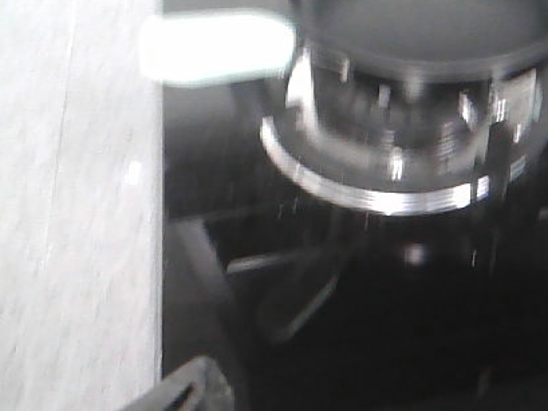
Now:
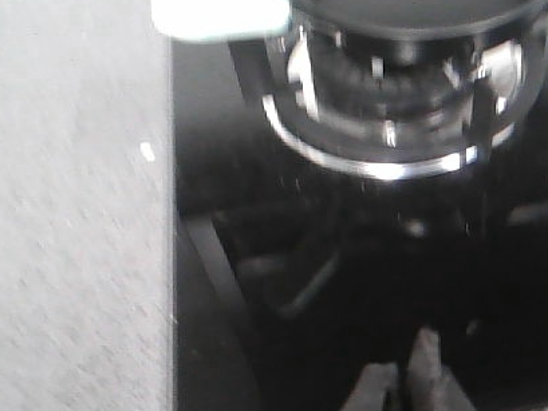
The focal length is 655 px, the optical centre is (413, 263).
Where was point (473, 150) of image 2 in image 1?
[485, 181]
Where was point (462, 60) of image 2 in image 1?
[477, 94]
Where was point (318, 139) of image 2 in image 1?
[319, 165]
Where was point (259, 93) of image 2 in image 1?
[256, 112]
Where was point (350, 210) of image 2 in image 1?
[353, 245]
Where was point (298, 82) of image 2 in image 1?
[298, 106]
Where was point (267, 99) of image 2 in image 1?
[266, 121]
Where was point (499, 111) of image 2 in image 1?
[514, 144]
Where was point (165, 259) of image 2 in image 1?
[152, 294]
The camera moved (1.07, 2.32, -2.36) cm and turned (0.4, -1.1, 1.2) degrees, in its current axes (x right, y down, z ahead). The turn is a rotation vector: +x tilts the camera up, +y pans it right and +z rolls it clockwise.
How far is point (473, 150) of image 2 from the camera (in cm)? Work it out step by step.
In image 1: (485, 181)
Lens distortion: small
Corrected for the turn = (485, 181) rotated by (-0.4, 1.1, -1.2) degrees = (496, 184)
Shift in y = 184 - 150 = 34 px
Pixels from centre = 184 - 263 = -79 px
Depth = (focal length * move down - pixels from centre * move ahead) / shift = (655 * 2.32 - (-79) * (-2.36)) / 34 = (1519.6 - 186.44) / 34 = 1333.16 / 34 = 39.2 cm
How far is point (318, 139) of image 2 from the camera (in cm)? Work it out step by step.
In image 1: (319, 165)
Lens distortion: small
Corrected for the turn = (319, 165) rotated by (-0.4, 1.1, -1.2) degrees = (330, 172)
Shift in y = 172 - 139 = 33 px
Pixels from centre = 172 - 263 = -91 px
Depth = (focal length * move down - pixels from centre * move ahead) / shift = (655 * 2.32 - (-91) * (-2.36)) / 33 = (1519.6 - 214.76) / 33 = 1304.84 / 33 = 39.5 cm
